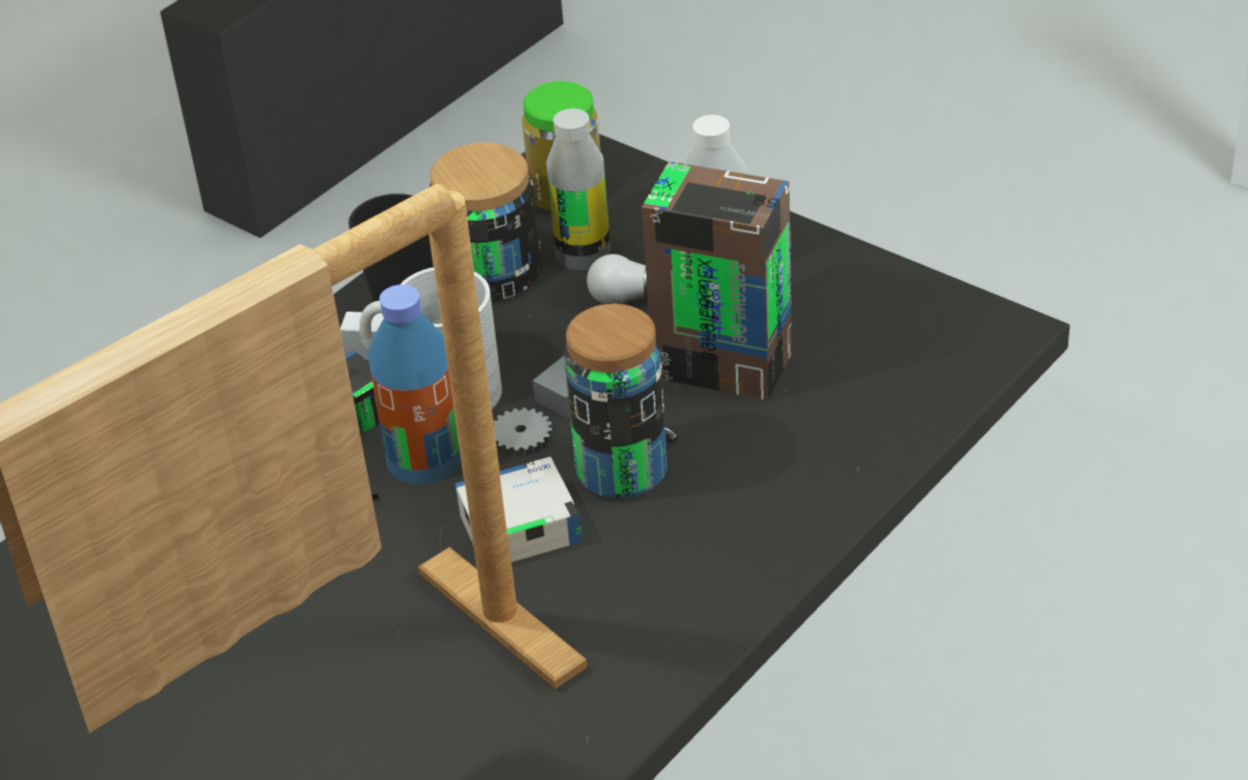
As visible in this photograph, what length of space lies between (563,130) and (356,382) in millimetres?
278

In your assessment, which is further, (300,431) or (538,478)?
(538,478)

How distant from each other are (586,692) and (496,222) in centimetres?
46.2

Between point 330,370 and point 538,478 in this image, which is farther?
point 538,478

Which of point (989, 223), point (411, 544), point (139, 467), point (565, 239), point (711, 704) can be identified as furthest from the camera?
point (989, 223)

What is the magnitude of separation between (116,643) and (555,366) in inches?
22.12

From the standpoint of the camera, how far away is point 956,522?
9.057 feet

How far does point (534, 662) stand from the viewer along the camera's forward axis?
1642 millimetres

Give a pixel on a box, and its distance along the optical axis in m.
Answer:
(532, 509), 1.733 m

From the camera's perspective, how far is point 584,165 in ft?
6.355

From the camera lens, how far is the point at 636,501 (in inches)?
69.99

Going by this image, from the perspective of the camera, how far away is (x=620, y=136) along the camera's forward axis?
134.55 inches

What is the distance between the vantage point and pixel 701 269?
1.793 metres

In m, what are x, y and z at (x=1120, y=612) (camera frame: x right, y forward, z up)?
(0.570, 2.633, -0.255)

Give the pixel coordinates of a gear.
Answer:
(529, 435)

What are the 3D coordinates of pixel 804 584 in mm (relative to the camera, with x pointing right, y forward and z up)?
(134, 1700, -144)

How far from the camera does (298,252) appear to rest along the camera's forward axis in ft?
4.546

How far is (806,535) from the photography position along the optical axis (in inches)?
68.44

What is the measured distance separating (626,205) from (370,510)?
2.104 feet
